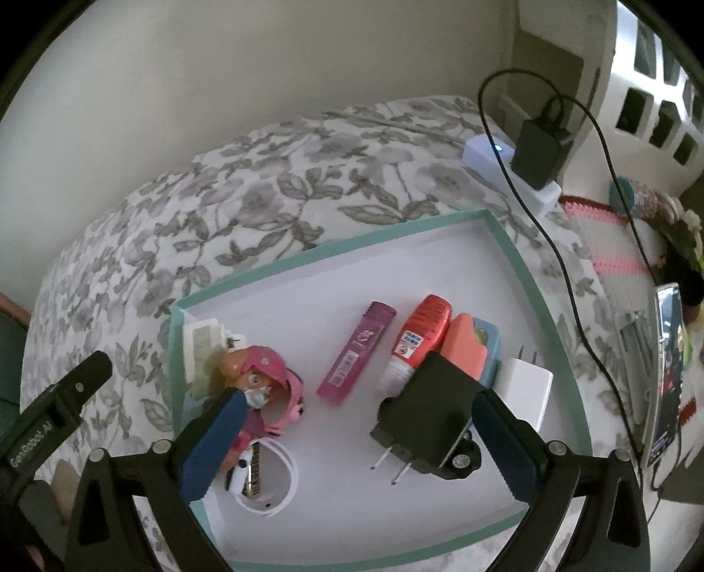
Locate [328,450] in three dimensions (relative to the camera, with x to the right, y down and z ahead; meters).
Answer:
(-0.019, 0.095, 0.166)

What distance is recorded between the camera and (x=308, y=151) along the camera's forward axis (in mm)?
296

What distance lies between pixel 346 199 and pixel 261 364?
0.181 m

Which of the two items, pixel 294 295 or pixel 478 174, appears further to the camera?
pixel 478 174

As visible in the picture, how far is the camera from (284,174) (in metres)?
0.270

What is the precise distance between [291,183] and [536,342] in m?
0.278

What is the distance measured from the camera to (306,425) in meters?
0.175

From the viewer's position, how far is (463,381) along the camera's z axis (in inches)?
4.86

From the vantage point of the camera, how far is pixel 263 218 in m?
0.257

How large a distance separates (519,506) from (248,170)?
0.446 m

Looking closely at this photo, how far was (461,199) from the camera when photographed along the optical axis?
0.772 feet

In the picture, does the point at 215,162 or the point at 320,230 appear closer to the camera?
the point at 320,230

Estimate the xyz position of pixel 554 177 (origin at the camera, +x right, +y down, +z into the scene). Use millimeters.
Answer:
(193, -129, 188)

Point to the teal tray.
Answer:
(546, 303)

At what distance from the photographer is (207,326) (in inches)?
7.44

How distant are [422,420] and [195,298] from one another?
7.86 inches

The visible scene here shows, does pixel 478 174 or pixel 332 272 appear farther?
pixel 478 174

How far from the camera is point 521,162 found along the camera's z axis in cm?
19.1
